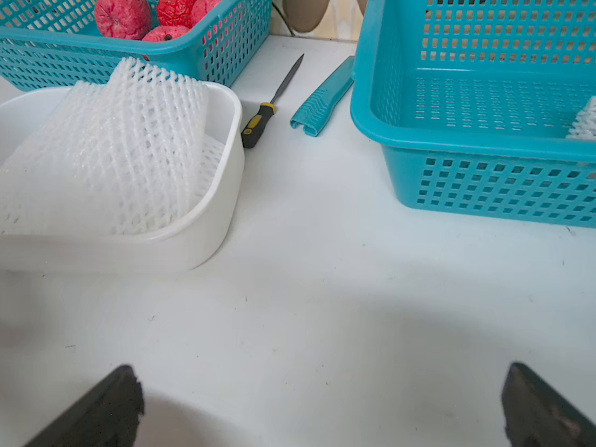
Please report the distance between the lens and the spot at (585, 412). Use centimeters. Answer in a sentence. The estimated depth of the spot at (585, 412) from the camera is 21.0 centimeters.
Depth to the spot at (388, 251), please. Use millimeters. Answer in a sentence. The range from the camera to the spot at (388, 251) is 282 millimeters.
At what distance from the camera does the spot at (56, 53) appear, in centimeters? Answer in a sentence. The spot at (56, 53) appears at a camera distance of 35.1 centimeters.
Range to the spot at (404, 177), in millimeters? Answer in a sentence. The spot at (404, 177) has a depth from the camera of 257 millimeters.
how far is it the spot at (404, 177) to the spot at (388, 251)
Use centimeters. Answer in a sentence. distance from the spot at (404, 177) to the spot at (388, 251) is roughly 5.7 centimeters
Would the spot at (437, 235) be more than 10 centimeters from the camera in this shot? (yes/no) yes
